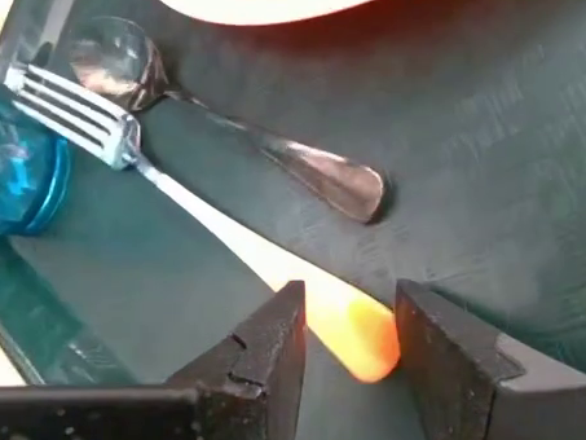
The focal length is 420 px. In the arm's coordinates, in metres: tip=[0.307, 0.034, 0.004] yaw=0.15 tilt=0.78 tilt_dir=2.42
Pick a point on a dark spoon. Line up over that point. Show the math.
Dark spoon: pixel (283, 152)
Going straight down, the gripper lands at: (375, 297)
Offset right in the picture ~ -0.035 m
Offset up in the picture ~ 0.051 m
Picture right, in the arm's axes = (cos(yaw), sin(yaw)) = (cos(0.15), sin(0.15)) = (0.989, 0.149)
Picture up, in the arm's axes = (-sin(yaw), cos(yaw)) = (-0.149, 0.989)
Move = offset right * picture right + offset up * picture up = -0.035 * (0.989, 0.149) + 0.051 * (-0.149, 0.989) = (-0.042, 0.045) m
Target = tip + move = (0.307, 0.034) + (-0.042, 0.045) = (0.265, 0.079) m
Length of the move = sqrt((-0.042)**2 + 0.045**2) = 0.062 m
Lined up before moving (within 0.02 m)? 0.062 >= 0.02, so no
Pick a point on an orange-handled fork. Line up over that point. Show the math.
Orange-handled fork: pixel (69, 109)
Going straight down, the gripper lands at: (375, 297)
Offset right in the picture ~ -0.141 m
Offset up in the picture ~ 0.086 m
Picture right, in the arm's axes = (cos(yaw), sin(yaw)) = (cos(0.15), sin(0.15)) = (0.989, 0.149)
Picture up, in the arm's axes = (-sin(yaw), cos(yaw)) = (-0.149, 0.989)
Move = offset right * picture right + offset up * picture up = -0.141 * (0.989, 0.149) + 0.086 * (-0.149, 0.989) = (-0.152, 0.064) m
Target = tip + move = (0.307, 0.034) + (-0.152, 0.064) = (0.155, 0.098) m
Length of the move = sqrt((-0.152)**2 + 0.064**2) = 0.165 m
Lined up before moving (within 0.02 m)? 0.165 >= 0.02, so no
